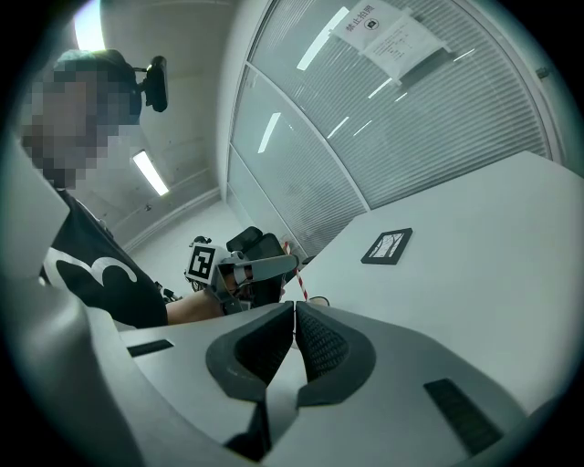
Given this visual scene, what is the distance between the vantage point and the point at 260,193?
1847mm

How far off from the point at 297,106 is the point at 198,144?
9.385 ft

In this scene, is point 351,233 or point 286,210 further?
point 286,210

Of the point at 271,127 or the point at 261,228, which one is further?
the point at 261,228

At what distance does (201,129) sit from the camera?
2.094 meters

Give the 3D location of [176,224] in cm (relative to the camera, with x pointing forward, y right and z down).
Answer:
(297.7, -305.2, -23.5)

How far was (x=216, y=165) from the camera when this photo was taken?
2.472 meters

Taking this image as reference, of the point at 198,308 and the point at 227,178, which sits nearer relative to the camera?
the point at 198,308

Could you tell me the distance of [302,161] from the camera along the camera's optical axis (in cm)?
105.0

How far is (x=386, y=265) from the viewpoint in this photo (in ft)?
1.033

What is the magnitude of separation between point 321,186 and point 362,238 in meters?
0.644

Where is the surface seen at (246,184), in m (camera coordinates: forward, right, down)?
(2.001, -0.715, -0.758)

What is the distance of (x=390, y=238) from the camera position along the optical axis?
1.282ft

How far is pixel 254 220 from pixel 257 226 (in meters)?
0.145

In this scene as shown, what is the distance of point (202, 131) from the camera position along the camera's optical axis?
84.01 inches

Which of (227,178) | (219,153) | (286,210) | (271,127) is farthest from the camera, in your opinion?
(227,178)

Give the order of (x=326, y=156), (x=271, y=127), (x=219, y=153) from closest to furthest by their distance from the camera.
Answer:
1. (x=326, y=156)
2. (x=271, y=127)
3. (x=219, y=153)

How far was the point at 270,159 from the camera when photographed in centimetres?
130.2

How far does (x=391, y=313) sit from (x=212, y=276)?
0.312 m

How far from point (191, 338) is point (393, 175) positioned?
91.9cm

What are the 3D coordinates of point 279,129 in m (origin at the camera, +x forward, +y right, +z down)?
(1.002, -0.114, -0.879)

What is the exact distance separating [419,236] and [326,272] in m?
0.330

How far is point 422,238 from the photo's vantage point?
0.969 ft
